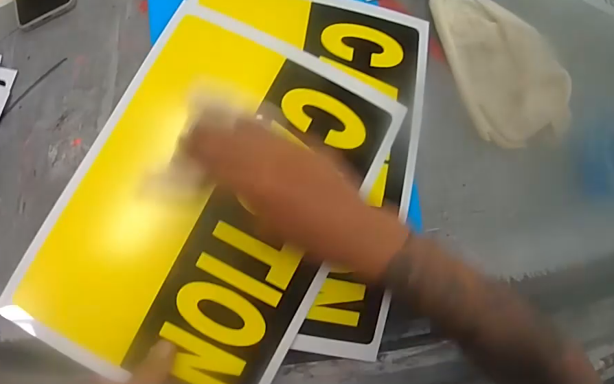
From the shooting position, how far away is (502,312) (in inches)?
12.44

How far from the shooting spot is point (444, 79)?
434 millimetres

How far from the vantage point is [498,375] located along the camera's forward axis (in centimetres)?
32.3

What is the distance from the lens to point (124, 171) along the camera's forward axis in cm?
34.9

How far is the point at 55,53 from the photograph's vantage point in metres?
0.388

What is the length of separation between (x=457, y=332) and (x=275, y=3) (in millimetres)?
348

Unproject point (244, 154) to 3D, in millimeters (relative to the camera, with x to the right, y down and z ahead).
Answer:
(-48, -29, 329)

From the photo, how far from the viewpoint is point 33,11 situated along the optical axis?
37.6 cm

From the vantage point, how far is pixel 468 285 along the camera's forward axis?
32.4 centimetres

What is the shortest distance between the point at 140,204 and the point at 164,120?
0.079m

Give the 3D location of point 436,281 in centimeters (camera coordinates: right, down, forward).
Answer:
(10.5, 6.9, 32.0)

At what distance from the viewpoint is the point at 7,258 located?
0.358 m

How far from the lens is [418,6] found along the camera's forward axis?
43.8cm

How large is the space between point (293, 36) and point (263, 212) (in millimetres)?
181

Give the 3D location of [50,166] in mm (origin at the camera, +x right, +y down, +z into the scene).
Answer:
(-260, -31, 375)
